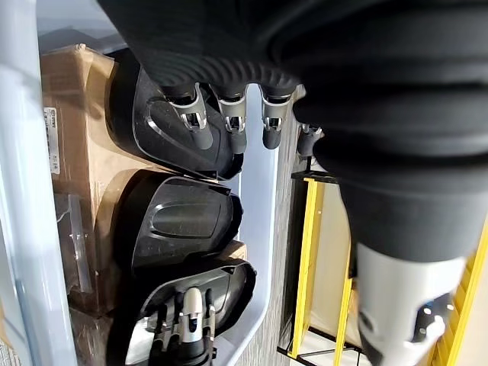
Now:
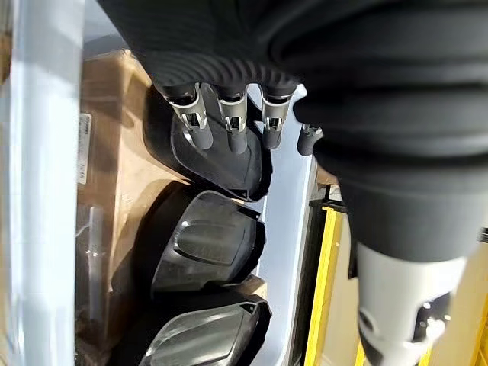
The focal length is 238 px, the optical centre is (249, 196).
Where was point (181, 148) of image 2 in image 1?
[146, 136]
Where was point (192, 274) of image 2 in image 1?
[172, 250]
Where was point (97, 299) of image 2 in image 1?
[85, 274]
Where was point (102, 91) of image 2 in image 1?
[63, 85]
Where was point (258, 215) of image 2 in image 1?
[229, 191]
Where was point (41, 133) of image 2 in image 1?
[9, 137]
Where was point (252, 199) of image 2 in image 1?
[224, 177]
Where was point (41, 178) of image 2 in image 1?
[16, 175]
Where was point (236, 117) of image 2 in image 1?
on the gripper
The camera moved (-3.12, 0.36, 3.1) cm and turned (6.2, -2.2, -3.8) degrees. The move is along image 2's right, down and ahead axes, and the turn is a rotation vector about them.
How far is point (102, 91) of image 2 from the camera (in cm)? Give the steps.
Same point in image 1: (63, 85)
Lens distortion: small
Without the rotation = (63, 85) rotated by (-6.2, 2.2, 3.8) degrees = (91, 107)
Shift in y = 107 - 91 = 16 px
Pixels from centre = 107 - 196 = -89 px
Depth = (focal length * move down - pixels from centre * move ahead) / shift = (238 * 0.36 - (-89) * 3.1) / 16 = (85.68 - (-275.9)) / 16 = 361.58 / 16 = 22.6 cm
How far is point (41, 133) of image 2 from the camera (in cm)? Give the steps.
Same point in image 1: (9, 137)
Lens distortion: small
Without the rotation = (9, 137) rotated by (-6.2, 2.2, 3.8) degrees = (35, 151)
Shift in y = 151 - 133 = 18 px
Pixels from centre = 151 - 196 = -45 px
Depth = (focal length * move down - pixels from centre * move ahead) / shift = (238 * 0.36 - (-45) * 3.1) / 18 = (85.68 - (-139.5)) / 18 = 225.18 / 18 = 12.5 cm
